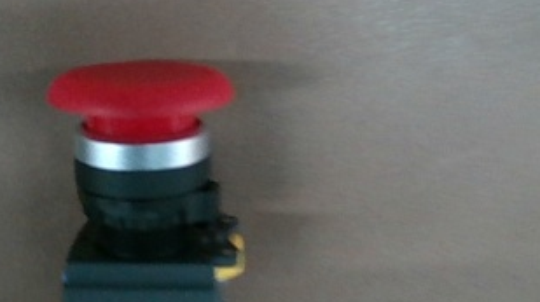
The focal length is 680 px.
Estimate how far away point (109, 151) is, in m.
0.138
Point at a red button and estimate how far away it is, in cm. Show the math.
Position in the image: (147, 102)
Opposite edges: (49, 101), (228, 101)
Size in pixels = 228 − 49 = 179 px
Actual size ≈ 3.7 cm
Distance = focal length × actual size / size in pixels = 680 × 3.7 / 179 = 14.1 cm
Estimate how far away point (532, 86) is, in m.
0.156
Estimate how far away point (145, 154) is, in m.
0.138
